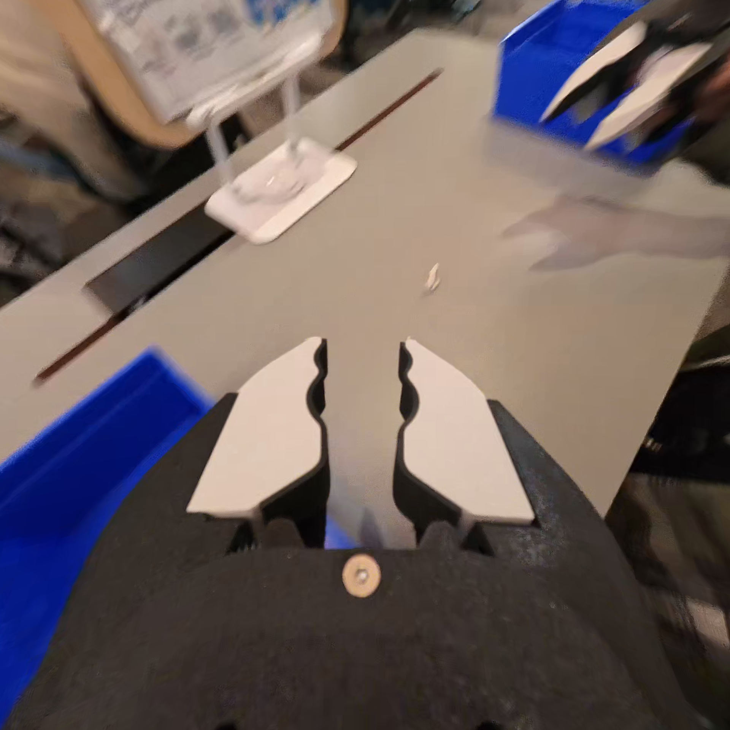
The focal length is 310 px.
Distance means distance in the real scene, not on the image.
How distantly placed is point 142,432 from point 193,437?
0.303 metres

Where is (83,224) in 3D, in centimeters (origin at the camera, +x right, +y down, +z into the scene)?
(-151.8, -75.8, 164.9)

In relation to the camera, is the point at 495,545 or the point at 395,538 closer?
the point at 495,545

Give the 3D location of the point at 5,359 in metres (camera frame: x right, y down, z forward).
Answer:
(-0.486, -0.007, 0.413)

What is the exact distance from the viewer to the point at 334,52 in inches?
90.82

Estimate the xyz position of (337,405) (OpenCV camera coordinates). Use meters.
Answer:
(-0.031, 0.046, 0.344)

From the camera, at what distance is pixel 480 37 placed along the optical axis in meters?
2.268

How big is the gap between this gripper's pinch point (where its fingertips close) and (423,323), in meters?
0.252

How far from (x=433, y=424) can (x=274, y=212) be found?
510 mm

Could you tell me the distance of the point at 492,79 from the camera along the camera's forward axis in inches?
24.30

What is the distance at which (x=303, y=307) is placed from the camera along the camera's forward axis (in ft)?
1.340

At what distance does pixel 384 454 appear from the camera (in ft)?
1.039

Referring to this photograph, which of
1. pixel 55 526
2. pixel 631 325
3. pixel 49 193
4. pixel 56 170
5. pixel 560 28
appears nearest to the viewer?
pixel 55 526

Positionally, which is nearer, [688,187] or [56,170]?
[688,187]

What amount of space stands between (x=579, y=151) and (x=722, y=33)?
261 millimetres

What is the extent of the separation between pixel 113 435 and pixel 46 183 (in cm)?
265.6

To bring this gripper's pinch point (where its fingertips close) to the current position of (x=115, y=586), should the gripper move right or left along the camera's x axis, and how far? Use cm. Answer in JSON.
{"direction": "left", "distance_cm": 4.0}

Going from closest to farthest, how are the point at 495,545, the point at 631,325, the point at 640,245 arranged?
the point at 495,545, the point at 631,325, the point at 640,245

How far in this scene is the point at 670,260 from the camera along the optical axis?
389mm

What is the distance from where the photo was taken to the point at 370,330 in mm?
383

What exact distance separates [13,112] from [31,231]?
72.4 centimetres

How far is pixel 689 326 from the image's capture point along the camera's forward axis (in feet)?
1.141

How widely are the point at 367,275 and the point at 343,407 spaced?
0.190 meters

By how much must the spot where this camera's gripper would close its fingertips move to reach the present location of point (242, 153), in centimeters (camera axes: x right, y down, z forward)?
(-23.0, -39.1, 43.5)

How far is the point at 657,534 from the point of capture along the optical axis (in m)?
0.267

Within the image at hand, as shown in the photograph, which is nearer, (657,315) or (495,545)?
(495,545)

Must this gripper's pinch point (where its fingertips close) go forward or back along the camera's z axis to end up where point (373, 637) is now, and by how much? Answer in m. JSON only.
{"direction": "back", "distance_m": 0.101}
